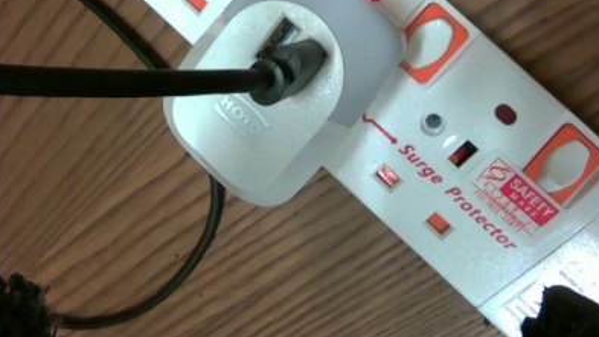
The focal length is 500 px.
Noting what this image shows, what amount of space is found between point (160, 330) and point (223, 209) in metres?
0.08

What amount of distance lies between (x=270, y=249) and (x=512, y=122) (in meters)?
0.12

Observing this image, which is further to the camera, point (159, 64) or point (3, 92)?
point (159, 64)

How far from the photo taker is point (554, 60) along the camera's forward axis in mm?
162

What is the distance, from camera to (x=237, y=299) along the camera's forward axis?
234mm

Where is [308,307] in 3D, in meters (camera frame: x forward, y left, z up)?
(0.226, -0.004, -0.061)

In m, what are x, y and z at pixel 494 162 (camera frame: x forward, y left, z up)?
(0.151, -0.060, 0.002)

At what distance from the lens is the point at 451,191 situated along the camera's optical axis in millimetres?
157

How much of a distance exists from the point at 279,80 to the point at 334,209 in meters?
0.11

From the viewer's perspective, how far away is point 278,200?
0.481 ft

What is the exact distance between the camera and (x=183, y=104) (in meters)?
0.14

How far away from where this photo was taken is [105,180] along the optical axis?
0.23 meters

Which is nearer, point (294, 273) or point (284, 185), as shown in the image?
point (284, 185)

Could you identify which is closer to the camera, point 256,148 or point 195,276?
point 256,148

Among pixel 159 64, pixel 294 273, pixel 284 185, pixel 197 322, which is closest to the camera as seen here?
pixel 284 185

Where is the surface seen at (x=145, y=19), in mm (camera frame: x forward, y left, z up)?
(198, 63, 61)

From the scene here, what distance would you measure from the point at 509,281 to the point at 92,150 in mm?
184

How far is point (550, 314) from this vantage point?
0.09 meters

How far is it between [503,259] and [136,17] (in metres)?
0.17

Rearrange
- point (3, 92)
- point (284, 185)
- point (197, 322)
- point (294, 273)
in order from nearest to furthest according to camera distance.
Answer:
point (3, 92) < point (284, 185) < point (294, 273) < point (197, 322)

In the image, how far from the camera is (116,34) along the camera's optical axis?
20.6cm

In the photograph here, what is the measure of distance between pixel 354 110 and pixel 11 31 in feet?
0.58

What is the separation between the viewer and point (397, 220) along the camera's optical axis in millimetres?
168
